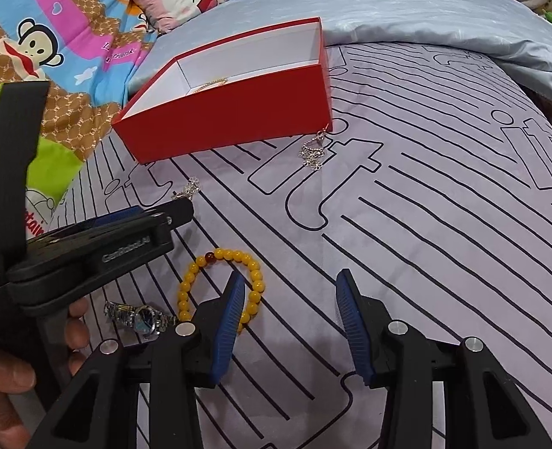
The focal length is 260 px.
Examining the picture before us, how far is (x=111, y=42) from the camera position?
500 millimetres

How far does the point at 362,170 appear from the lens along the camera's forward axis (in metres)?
0.187

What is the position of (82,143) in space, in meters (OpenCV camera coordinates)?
(-0.404, -0.161, 0.422)

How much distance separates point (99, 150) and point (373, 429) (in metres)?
0.488

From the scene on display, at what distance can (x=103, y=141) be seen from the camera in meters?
0.376

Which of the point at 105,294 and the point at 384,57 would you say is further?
the point at 384,57

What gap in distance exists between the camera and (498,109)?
17.7 cm

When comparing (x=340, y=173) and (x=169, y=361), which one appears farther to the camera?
(x=340, y=173)

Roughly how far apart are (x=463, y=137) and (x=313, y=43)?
238 millimetres

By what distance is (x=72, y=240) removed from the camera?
0.087 meters

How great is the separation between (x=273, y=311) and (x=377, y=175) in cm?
11.9

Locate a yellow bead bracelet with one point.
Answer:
(220, 257)

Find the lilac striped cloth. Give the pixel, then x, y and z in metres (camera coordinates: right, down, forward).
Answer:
(438,225), at (0.102, 0.002, 0.145)

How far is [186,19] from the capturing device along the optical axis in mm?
722

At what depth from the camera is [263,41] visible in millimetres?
303

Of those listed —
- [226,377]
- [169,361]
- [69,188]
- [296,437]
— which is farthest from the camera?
[69,188]

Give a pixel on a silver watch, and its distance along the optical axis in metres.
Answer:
(141,317), 0.165 metres

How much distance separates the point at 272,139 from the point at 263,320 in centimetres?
16.0

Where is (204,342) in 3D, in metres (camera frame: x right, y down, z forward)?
(-0.023, 0.038, 0.077)

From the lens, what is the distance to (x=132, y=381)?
0.065 meters
